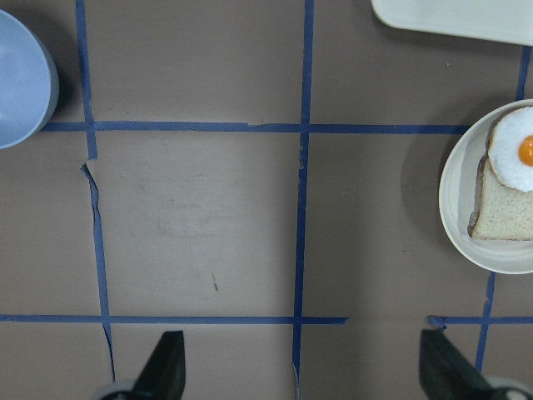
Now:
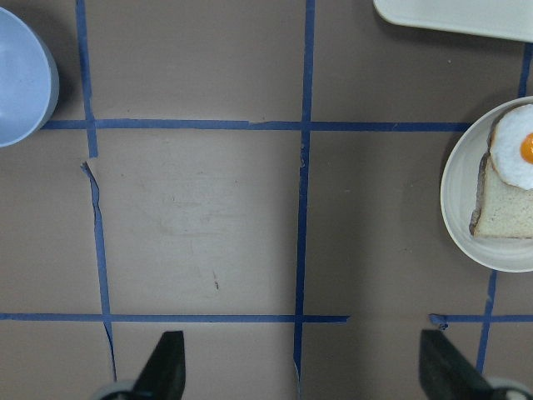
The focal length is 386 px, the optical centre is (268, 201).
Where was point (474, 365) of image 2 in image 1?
[473, 365]
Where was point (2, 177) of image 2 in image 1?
[2, 178]
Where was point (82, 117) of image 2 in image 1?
[82, 119]
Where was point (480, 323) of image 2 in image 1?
[479, 325]
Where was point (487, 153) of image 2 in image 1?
[485, 156]
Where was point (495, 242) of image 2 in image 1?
[493, 244]
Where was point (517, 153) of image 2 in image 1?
[515, 156]
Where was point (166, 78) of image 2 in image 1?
[166, 80]
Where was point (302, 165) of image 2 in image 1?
[301, 167]
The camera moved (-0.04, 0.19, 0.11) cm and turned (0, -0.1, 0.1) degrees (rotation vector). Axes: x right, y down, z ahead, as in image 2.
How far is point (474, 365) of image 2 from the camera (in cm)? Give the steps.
Same point in image 1: (473, 365)
Lens distortion: small
Without the rotation = (473, 365) rotated by (0, 0.1, -0.1) degrees = (474, 365)
Shift in x = 474 − 474 = 0 px, too small to triangulate
Depth by eye ≈ 50.5 cm
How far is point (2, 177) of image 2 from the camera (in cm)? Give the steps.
Same point in image 1: (2, 178)
Lens distortion: small
Without the rotation = (2, 178) rotated by (0, 0.1, -0.1) degrees = (3, 178)
Shift in x = 3 − 2 = 1 px, too small to triangulate
Depth by eye ≈ 43.9 cm
